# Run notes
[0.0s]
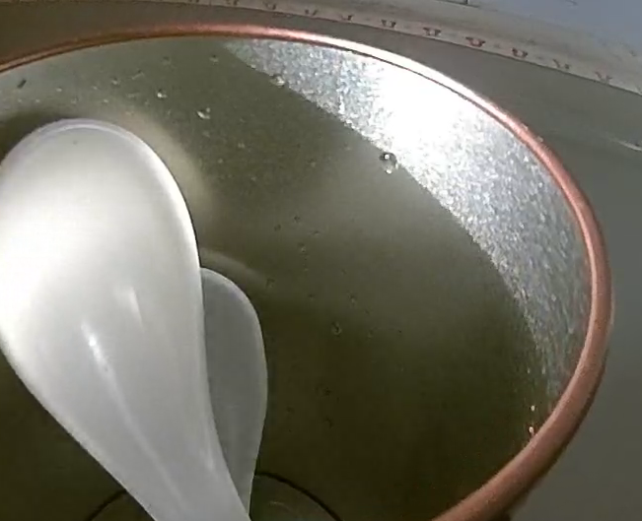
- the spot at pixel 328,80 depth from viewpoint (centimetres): 10.1
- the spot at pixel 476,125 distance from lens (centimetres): 9.0
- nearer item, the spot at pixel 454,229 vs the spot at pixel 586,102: spot at pixel 454,229
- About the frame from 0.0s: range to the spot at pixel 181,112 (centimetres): 10.5
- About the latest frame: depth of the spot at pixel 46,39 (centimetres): 41.5
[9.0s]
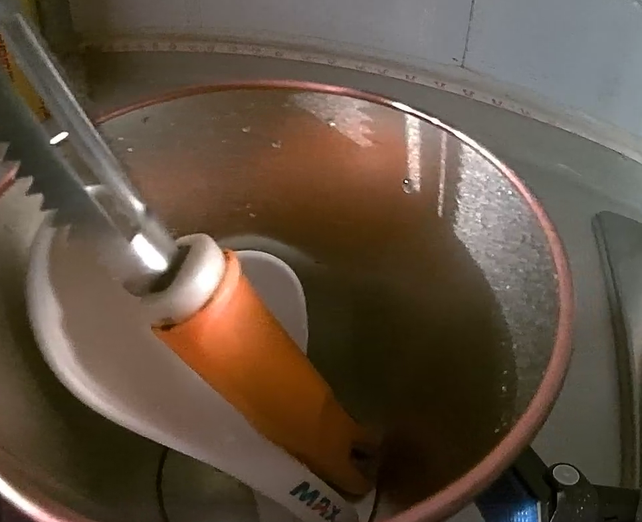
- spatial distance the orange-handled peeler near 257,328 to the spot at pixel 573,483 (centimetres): 8.4
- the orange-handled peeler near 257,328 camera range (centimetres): 9.0
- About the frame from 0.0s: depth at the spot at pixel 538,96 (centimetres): 35.3
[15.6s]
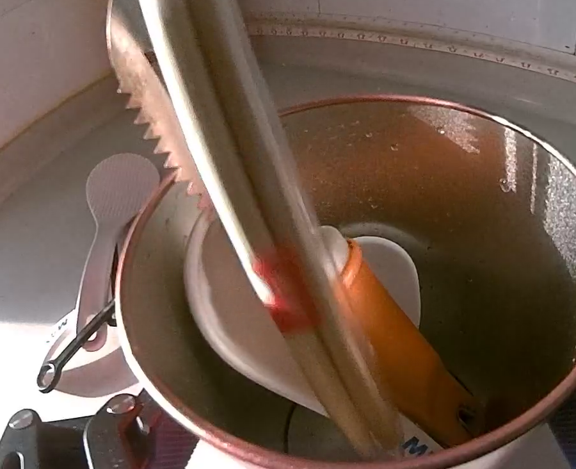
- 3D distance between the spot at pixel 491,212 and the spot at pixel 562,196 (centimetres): 2.7
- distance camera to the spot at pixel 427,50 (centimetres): 35.4
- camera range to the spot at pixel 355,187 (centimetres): 13.3
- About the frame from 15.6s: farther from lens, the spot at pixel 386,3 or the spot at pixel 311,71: spot at pixel 311,71
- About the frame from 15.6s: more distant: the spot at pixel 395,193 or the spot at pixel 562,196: spot at pixel 395,193
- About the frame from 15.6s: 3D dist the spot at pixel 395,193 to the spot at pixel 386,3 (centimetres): 33.9
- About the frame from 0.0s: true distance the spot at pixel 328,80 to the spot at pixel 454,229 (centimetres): 3.3
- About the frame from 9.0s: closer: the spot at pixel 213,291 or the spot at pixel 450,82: spot at pixel 213,291
